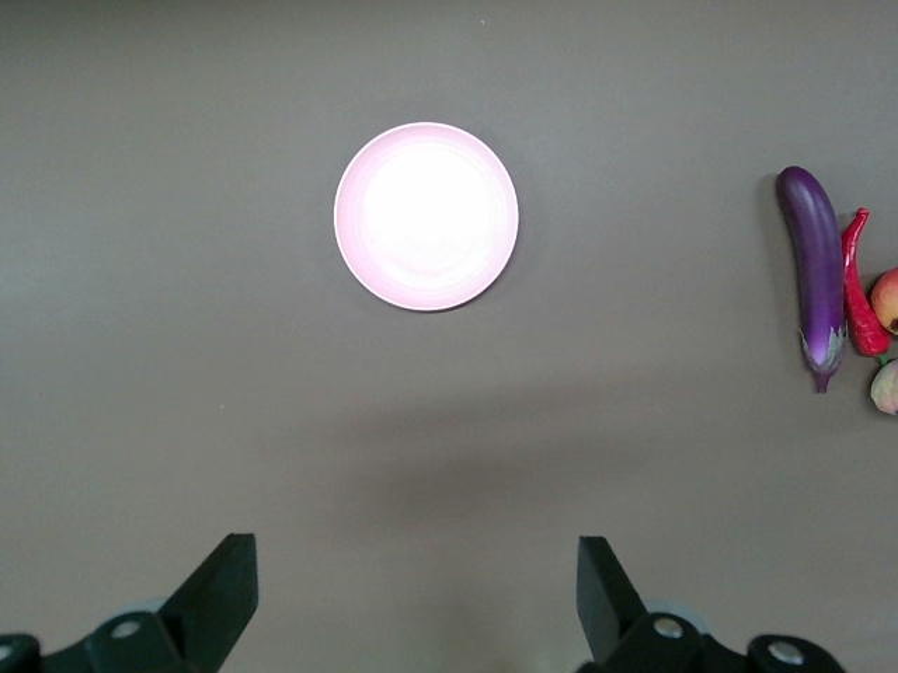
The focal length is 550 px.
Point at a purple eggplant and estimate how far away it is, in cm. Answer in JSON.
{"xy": [806, 204], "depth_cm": 55.3}
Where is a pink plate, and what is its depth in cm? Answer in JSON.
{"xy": [425, 209], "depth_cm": 59.3}
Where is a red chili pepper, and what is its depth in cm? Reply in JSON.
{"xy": [872, 337], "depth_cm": 57.4}
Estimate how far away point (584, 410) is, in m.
0.627
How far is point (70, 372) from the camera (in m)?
0.641
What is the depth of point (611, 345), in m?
0.617
